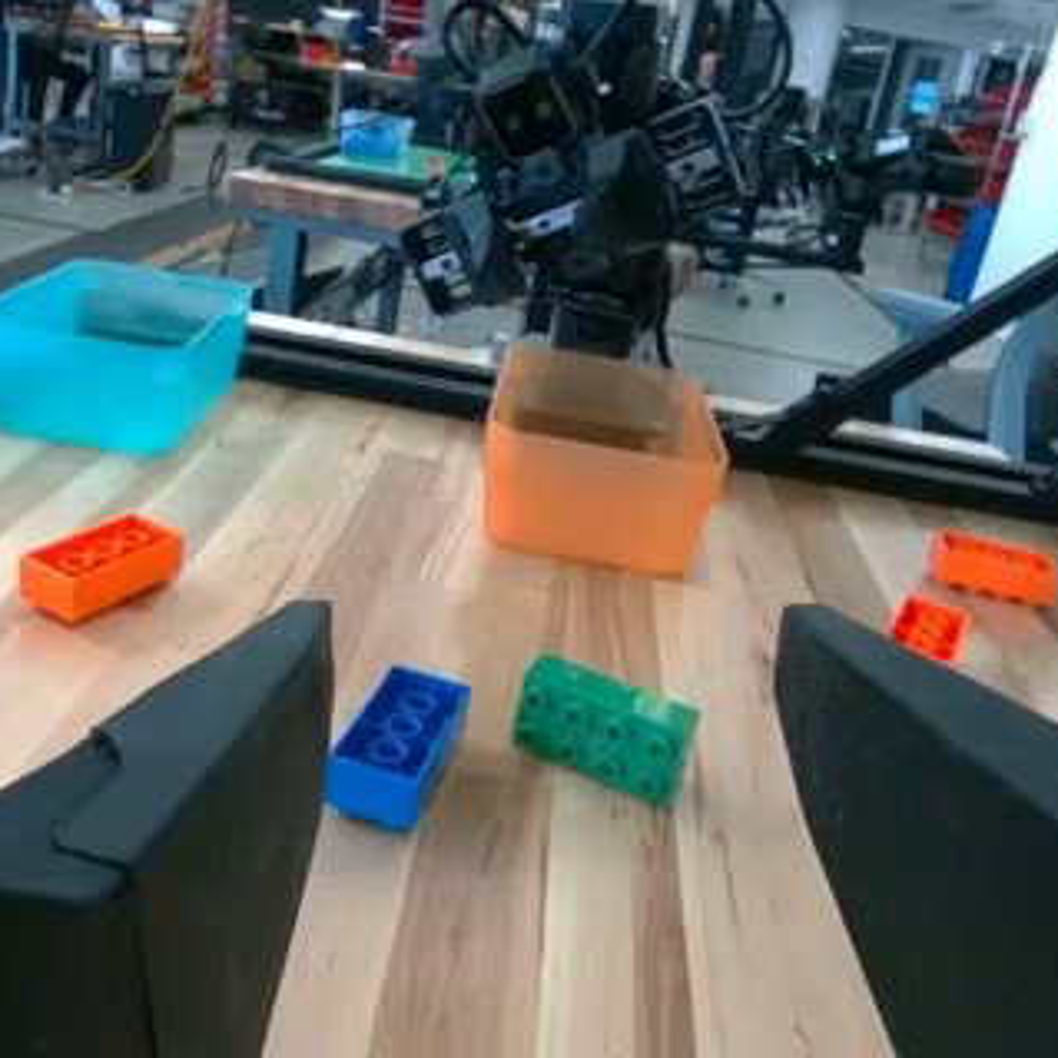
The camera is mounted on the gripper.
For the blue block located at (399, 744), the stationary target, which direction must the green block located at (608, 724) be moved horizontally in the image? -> left
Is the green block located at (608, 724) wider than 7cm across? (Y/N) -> N
